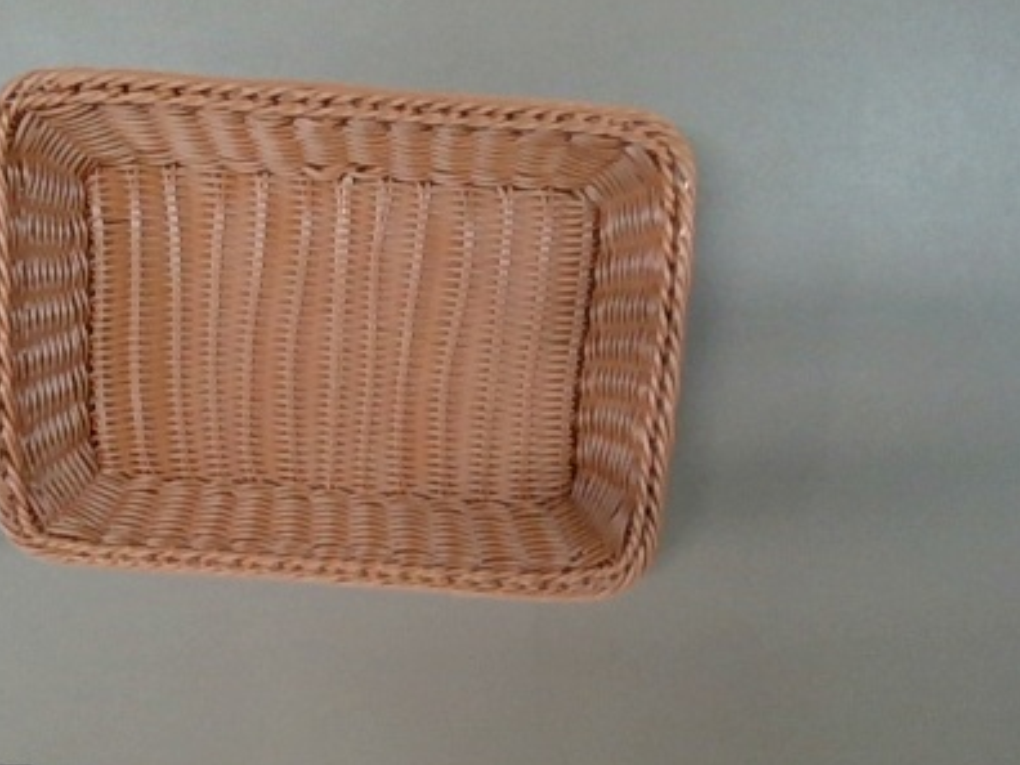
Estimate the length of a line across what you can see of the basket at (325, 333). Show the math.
Actual size ≈ 24.1 cm
Edge pixels: (309, 575), (344, 89)
Size in pixels = sqrt((344 - 309)^2 + (575 - 89)^2) = 487 px
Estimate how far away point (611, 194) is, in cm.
52.0
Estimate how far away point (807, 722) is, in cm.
60.2
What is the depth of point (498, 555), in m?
0.535
